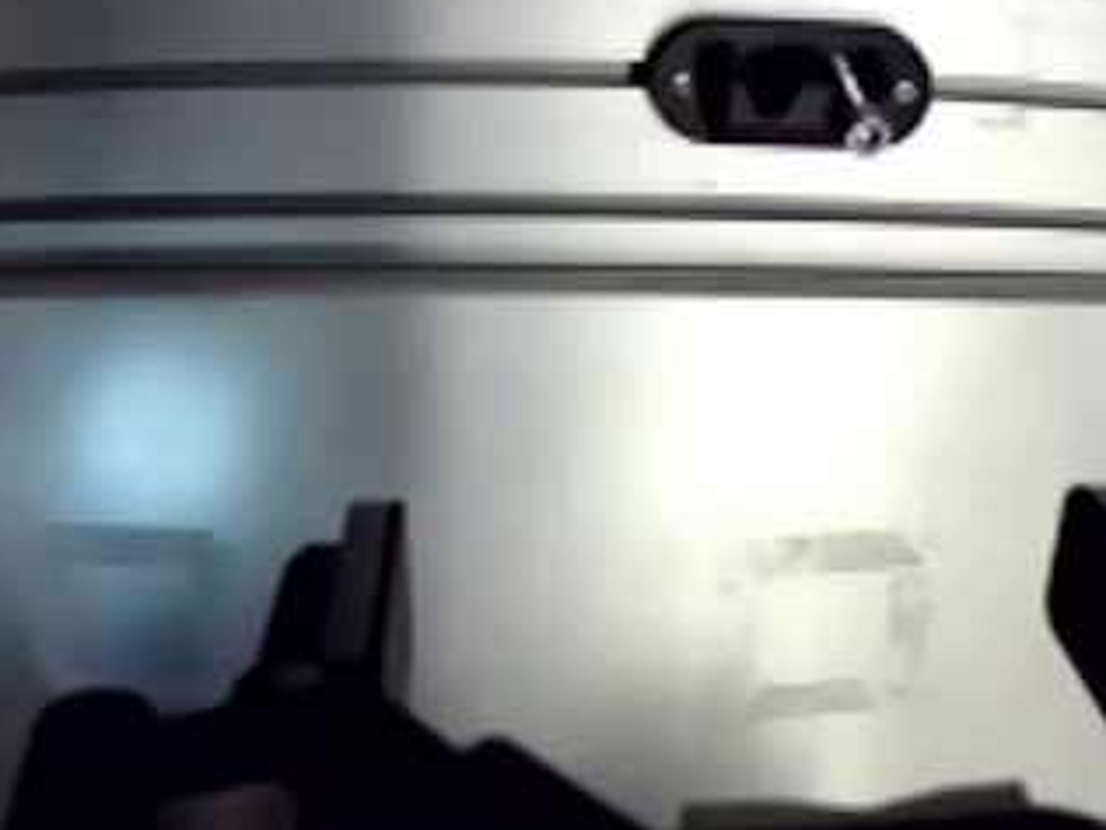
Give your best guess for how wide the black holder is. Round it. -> Approximately 5 cm
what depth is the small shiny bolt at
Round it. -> Approximately 46 cm
